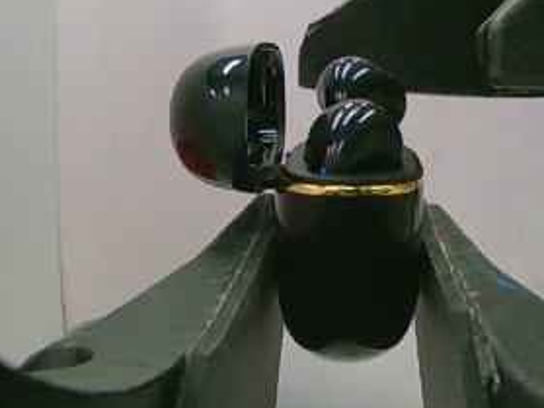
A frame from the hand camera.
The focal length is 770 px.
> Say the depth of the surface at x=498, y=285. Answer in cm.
9.8 centimeters
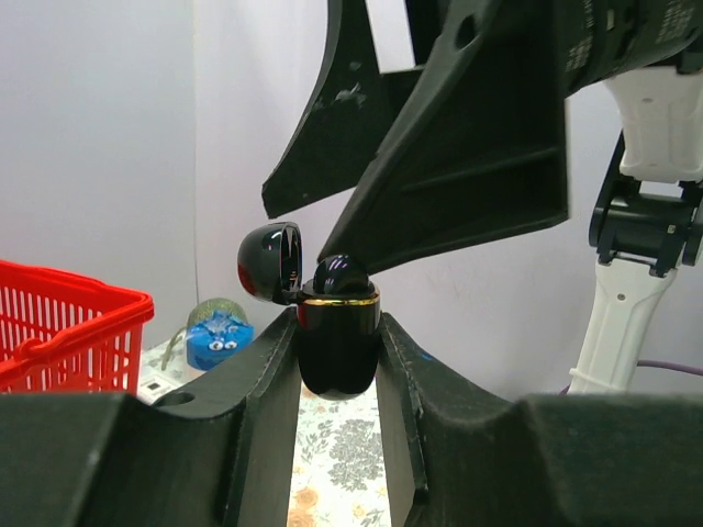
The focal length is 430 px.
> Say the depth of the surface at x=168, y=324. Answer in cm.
96.5 centimeters
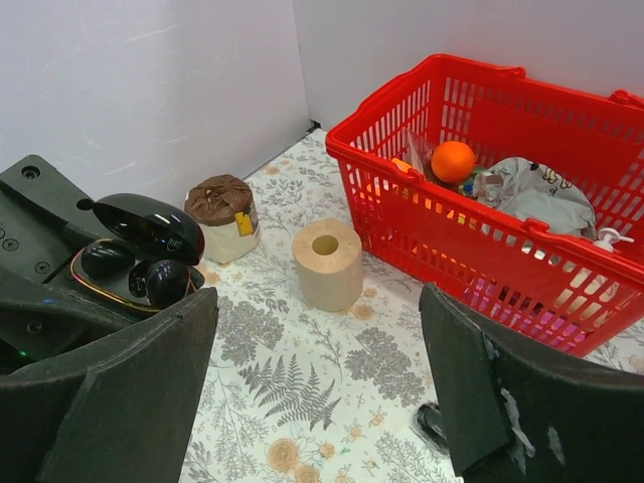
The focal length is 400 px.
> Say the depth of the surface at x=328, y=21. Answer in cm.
80.2 centimeters
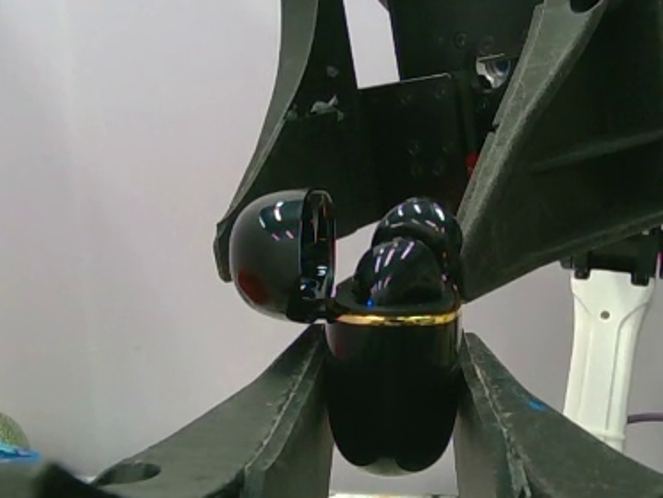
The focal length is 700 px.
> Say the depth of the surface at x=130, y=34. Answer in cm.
78.5 centimeters
